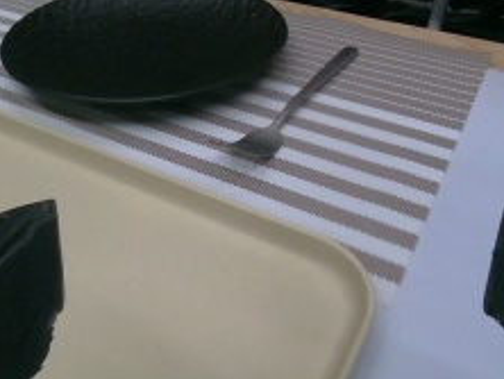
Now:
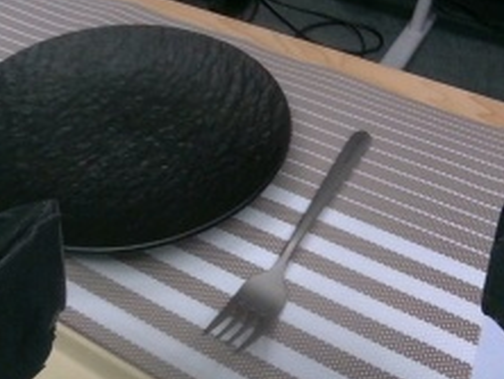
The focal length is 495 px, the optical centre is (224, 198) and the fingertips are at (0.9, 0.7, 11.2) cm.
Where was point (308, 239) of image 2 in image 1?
[300, 111]
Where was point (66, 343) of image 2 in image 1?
[100, 163]
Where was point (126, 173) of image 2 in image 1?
[148, 70]
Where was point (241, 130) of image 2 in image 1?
[246, 42]
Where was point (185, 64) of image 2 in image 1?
[200, 5]
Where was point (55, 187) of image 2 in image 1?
[90, 78]
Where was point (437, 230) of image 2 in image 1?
[414, 105]
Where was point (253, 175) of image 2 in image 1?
[251, 62]
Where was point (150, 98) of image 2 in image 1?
[170, 28]
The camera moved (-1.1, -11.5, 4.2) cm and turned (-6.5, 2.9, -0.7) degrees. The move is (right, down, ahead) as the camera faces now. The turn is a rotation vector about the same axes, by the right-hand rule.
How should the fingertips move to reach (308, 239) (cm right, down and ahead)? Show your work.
In image 1: (300, 111)
Lens distortion: small
With the camera's turn undone = (300, 111) rotated by (6.5, -2.9, 0.7) degrees = (278, 53)
Shift in y = 53 - 239 = -186 px
Pixels from centre = 53 - 198 = -145 px
Depth = (focal length × move down - pixels from centre × move ahead) / shift = (495 × (-11.5) - (-145) × 4.2) / (-186) = (-5692.5 - (-609)) / (-186) = -5083.5 / (-186) = 27.3 cm
Right of the camera = (x - centre x) × depth / focal length = (308 - 224) × 27.3 / 495 = 4.6 cm
Down from the camera = (y - centre y) × depth / focal length = (239 - 198) × 27.3 / 495 = 2.3 cm
Offset = (right, down, depth) - fingertips = (4.6, 2.3, 27.3) - (0.9, 0.7, 11.2) = (3.7, 1.6, 16.1) cm
Would closing now pinch that exact spot? no
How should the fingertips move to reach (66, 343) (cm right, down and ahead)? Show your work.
In image 1: (100, 163)
Lens distortion: small
With the camera's turn undone = (100, 163) rotated by (6.5, -2.9, 0.7) degrees = (72, 103)
Shift in y = 103 - 343 = -240 px
Pixels from centre = 103 - 198 = -95 px
Depth = (focal length × move down - pixels from centre × move ahead) / shift = (495 × (-11.5) - (-95) × 4.2) / (-240) = (-5692.5 - (-399)) / (-240) = -5293.5 / (-240) = 22.1 cm
Right of the camera = (x - centre x) × depth / focal length = (66 - 224) × 22.1 / 495 = -7.1 cm
Down from the camera = (y - centre y) × depth / focal length = (343 - 198) × 22.1 / 495 = 6.5 cm
Offset = (right, down, depth) - fingertips = (-7.1, 6.5, 22.1) - (0.9, 0.7, 11.2) = (-8.0, 5.8, 10.9) cm
Would closing now pinch that exact spot? no
